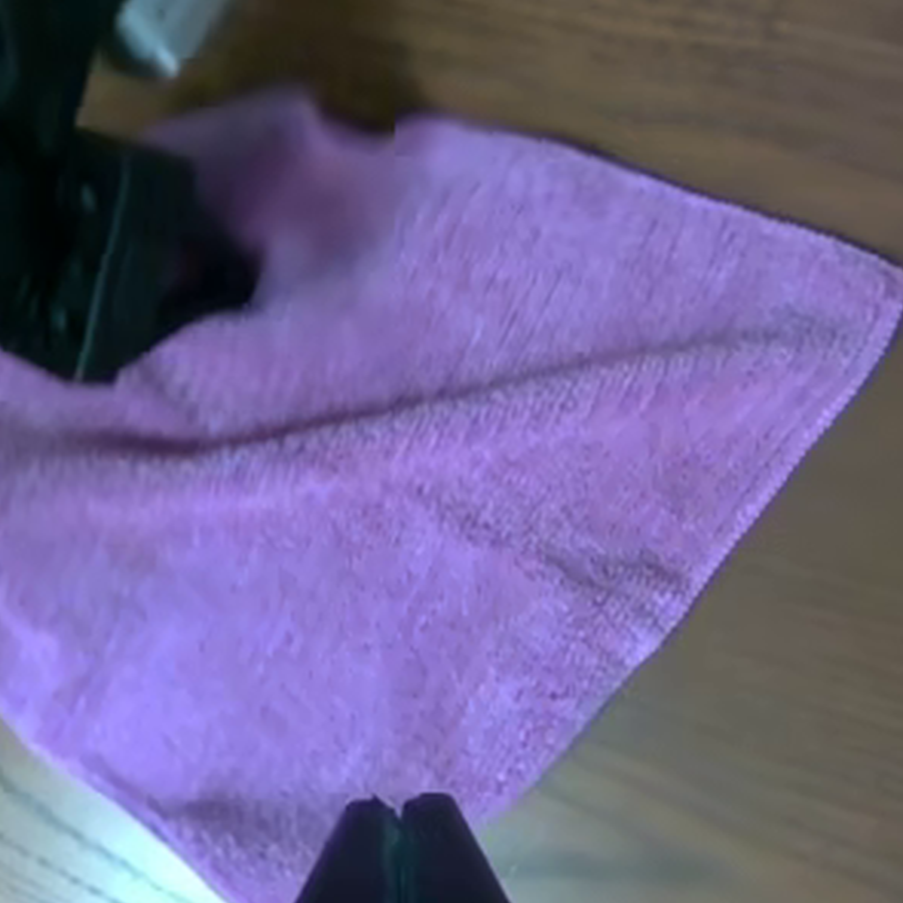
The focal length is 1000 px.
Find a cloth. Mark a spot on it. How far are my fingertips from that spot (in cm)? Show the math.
Where the fingertips would meet: pixel (383, 871), depth: about 9.5 cm
Cloth: pixel (295, 570), depth: about 35.3 cm
Ahead = object depth - fingertip depth = 35.3 - 9.5 = 25.8 cm
Right of the fingertips: about -3.2 cm
Down from the fingertips: about -1.2 cm
Straight-line distance = sqrt(ahead^2 + right^2 + down^2) = sqrt(25.8^2 + (-3.2)^2 + (-1.2)^2) = 26.0 cm
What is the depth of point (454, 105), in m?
0.342
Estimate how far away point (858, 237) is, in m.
0.308
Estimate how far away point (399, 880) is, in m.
0.076
